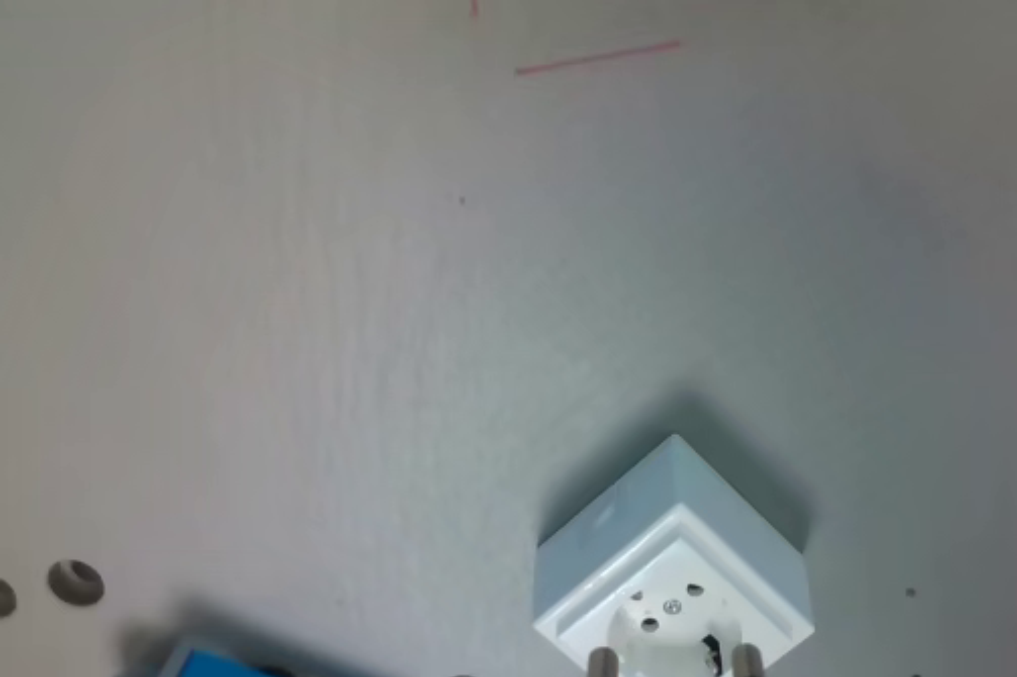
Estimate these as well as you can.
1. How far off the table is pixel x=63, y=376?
0 millimetres.
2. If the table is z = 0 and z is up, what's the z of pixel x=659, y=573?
47 millimetres.
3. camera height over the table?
343 millimetres.
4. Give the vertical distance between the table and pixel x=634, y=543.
43 millimetres.
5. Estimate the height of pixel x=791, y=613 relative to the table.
46 millimetres.
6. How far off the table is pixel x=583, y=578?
41 millimetres.
